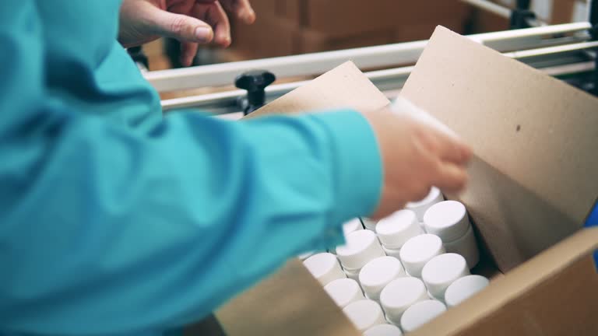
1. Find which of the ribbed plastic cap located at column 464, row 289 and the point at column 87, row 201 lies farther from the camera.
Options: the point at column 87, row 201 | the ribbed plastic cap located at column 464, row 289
the ribbed plastic cap located at column 464, row 289
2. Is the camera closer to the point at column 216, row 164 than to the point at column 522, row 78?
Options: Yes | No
Yes
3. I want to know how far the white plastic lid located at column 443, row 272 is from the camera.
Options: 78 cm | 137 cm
78 cm
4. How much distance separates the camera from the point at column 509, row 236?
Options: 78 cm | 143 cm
78 cm
